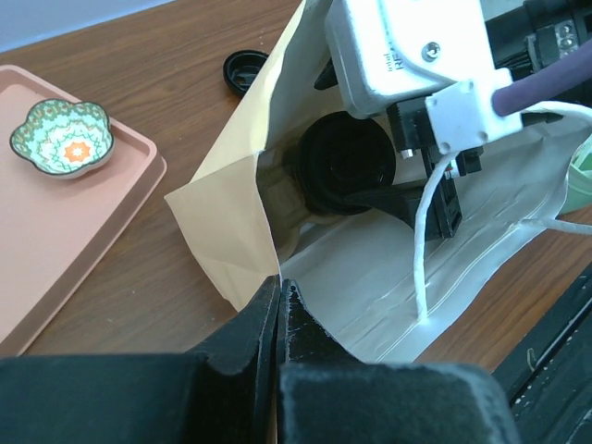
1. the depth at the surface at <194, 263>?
~411 mm
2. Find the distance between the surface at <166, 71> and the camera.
~514 mm
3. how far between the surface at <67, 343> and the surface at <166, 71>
~376 mm
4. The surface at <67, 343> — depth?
~356 mm
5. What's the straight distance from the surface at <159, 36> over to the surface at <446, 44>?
~552 mm
